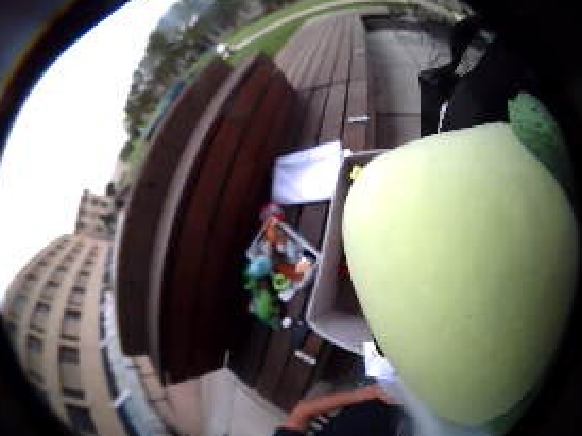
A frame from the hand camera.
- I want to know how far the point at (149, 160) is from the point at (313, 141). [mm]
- 979 mm
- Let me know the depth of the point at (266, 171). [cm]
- 104.2 cm
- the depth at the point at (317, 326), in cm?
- 28.4 cm
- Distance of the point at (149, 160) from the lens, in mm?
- 653 mm
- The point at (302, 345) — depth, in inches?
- 28.1 in
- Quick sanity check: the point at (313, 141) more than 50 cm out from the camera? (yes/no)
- yes
